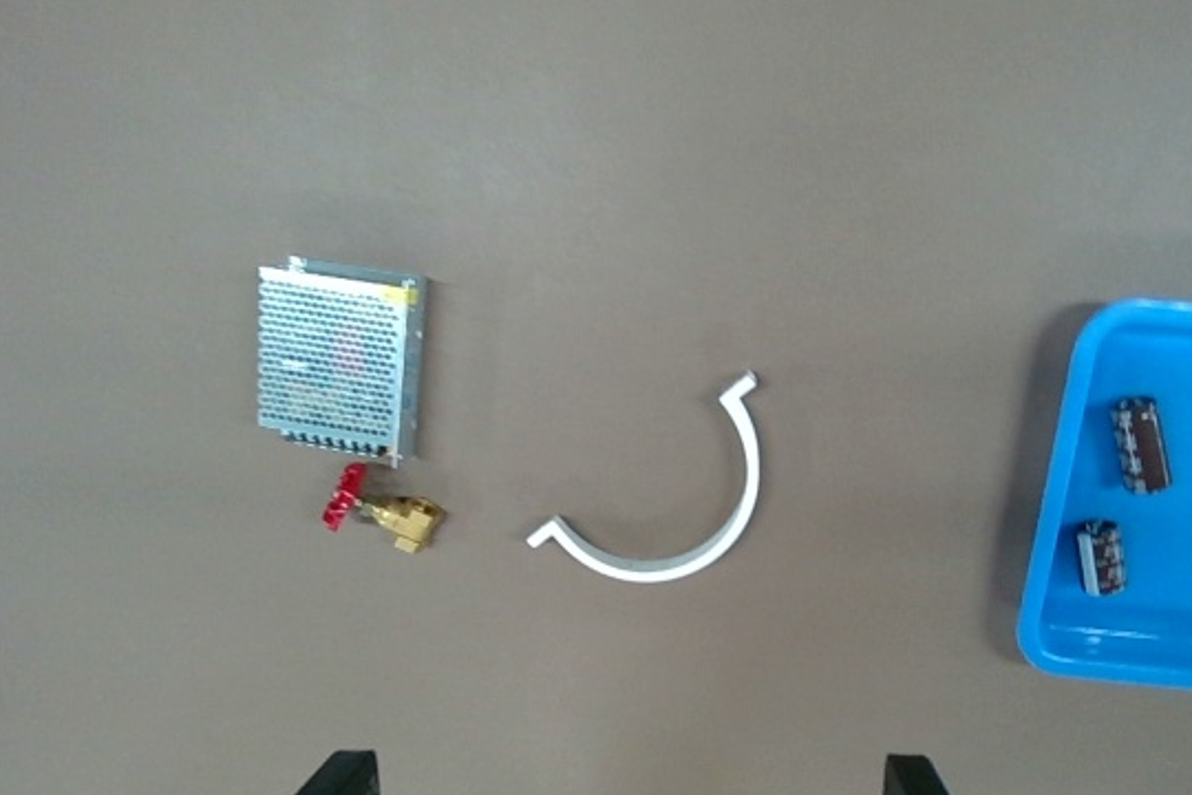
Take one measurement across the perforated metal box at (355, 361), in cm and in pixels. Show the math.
Actual size ~ 10.8 cm
Opposite edges: (259, 354), (417, 367)
Apparent size = sqrt((417 - 259)**2 + (367 - 354)**2) = 159 px
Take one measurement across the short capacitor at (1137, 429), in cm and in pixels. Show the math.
Actual size ~ 6.4 cm
Opposite edges: (1131, 397), (1149, 490)
Apparent size = sqrt((1149 - 1131)**2 + (490 - 397)**2) = 95 px
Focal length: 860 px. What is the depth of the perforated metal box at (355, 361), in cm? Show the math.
Distance = focal length * actual size / apparent size = 860 * 10.8 / 159 = 58.4 cm
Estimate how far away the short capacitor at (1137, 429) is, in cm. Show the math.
Distance = focal length * actual size / apparent size = 860 * 6.4 / 95 = 57.9 cm
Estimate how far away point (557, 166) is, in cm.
56.7
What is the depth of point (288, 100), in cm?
56.7
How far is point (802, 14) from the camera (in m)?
0.534
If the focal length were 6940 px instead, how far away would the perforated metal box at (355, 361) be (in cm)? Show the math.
Distance = focal length * actual size / apparent size = 6940 * 10.8 / 159 = 471.4 cm
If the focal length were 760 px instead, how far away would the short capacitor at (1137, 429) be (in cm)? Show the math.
Distance = focal length * actual size / apparent size = 760 * 6.4 / 95 = 51.2 cm
